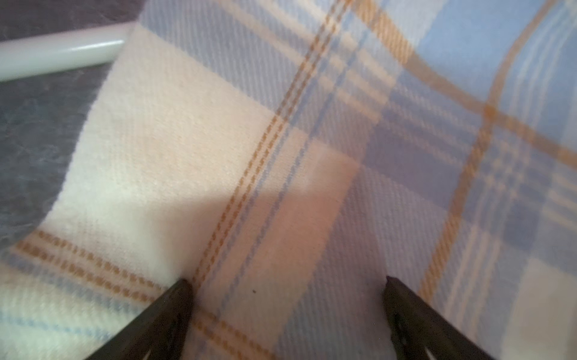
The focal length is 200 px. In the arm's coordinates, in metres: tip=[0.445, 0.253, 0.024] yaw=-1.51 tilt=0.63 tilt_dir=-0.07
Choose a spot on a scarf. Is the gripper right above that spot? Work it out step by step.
Scarf: pixel (312, 156)
Spot straight below the gripper: (286, 291)
Error right in the picture: about 0.011 m
Error up in the picture: about 0.059 m
Picture right, in the arm's axes = (cos(yaw), sin(yaw)) = (cos(-1.51), sin(-1.51)) = (0.061, -0.998)
Picture up, in the arm's axes = (-sin(yaw), cos(yaw)) = (0.998, 0.061)
Move = error right * picture right + error up * picture up = 0.011 * (0.061, -0.998) + 0.059 * (0.998, 0.061) = (0.060, -0.007) m
Goal = tip + move = (0.445, 0.253) + (0.060, -0.007) = (0.505, 0.246) m
Distance to move = sqrt(0.060^2 + (-0.007)^2) = 0.060 m
Lined up (within 0.02 m)? 0.060 >= 0.02, so no
